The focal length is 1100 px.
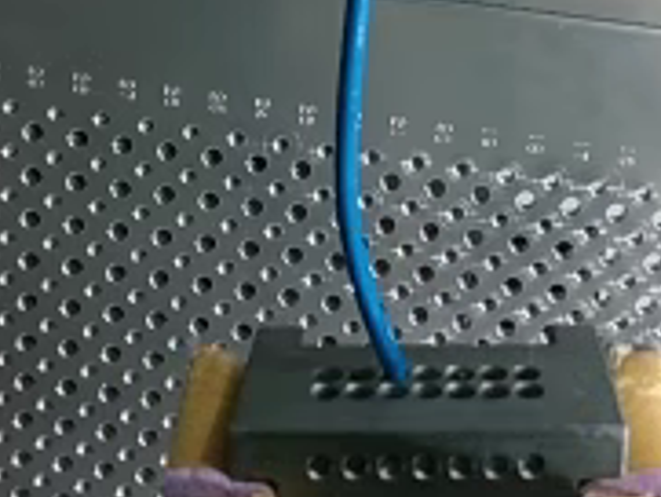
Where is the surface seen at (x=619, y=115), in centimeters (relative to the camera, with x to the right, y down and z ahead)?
(12.4, -5.7, 46.4)

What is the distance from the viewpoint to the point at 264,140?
19.30 inches

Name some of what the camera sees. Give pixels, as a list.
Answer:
- connector (425, 429)

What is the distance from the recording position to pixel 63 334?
0.530m

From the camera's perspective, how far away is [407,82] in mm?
474

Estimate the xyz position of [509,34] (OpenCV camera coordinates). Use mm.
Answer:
(76, -91, 461)

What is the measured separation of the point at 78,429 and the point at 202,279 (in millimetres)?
99

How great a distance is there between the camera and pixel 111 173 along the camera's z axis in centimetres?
50.4

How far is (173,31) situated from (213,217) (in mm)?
84

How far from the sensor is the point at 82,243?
20.30 inches

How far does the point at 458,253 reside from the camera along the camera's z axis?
496 mm

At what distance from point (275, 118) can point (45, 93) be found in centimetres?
10.3

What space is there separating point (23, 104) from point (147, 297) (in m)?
0.103

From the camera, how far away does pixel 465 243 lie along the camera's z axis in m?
0.491

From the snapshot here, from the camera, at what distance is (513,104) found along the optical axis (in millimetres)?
470
